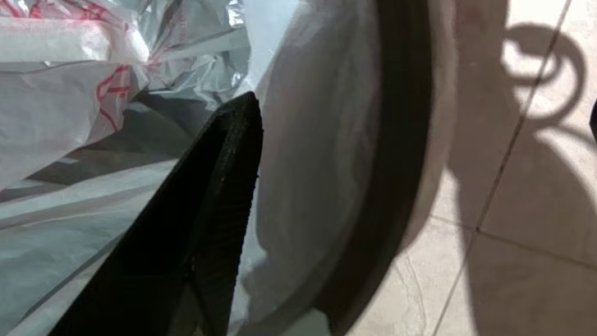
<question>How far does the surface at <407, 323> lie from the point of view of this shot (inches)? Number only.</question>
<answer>18.8</answer>
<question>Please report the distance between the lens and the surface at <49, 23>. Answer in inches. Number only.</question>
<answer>10.3</answer>
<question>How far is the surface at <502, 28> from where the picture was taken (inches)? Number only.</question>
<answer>14.0</answer>
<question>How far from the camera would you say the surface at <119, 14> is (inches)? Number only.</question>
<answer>11.0</answer>
